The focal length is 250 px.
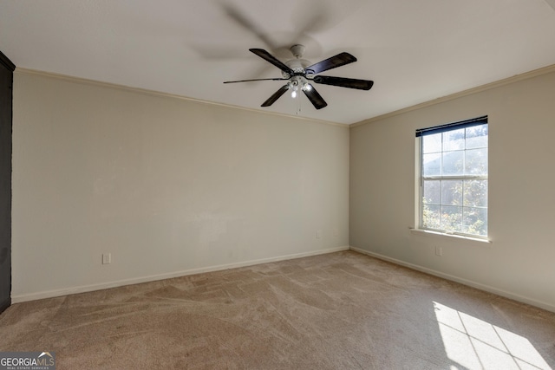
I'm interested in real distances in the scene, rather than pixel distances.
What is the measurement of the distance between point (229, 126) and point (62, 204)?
2.21 m

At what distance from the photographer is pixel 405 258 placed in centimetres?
393

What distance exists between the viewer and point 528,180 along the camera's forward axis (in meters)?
2.69

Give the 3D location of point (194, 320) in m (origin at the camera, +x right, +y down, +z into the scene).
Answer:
(-0.76, 1.24, 2.33)

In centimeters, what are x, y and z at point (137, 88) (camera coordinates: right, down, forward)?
(-174, -119, 316)

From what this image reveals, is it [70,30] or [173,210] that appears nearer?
[70,30]

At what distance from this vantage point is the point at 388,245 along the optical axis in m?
4.21

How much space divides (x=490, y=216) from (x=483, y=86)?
1.54 meters

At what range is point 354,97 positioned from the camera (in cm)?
342

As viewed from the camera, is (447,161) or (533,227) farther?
(447,161)

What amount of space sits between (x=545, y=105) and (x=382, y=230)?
8.24ft

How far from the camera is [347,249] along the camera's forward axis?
492cm

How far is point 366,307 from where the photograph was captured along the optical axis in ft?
8.54

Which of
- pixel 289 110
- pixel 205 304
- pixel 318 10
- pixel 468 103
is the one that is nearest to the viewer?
pixel 318 10

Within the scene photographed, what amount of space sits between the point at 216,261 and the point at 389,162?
3.14 m

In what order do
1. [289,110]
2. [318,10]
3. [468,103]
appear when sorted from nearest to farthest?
1. [318,10]
2. [468,103]
3. [289,110]

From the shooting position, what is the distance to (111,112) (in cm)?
306

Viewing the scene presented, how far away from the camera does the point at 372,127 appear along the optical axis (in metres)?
4.48

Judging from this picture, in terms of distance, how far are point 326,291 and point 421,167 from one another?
7.69ft

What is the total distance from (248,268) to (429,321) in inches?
92.0

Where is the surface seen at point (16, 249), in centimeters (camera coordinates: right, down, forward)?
(-271, 67, 264)

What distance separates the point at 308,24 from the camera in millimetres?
1916

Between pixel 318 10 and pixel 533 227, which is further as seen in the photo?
pixel 533 227
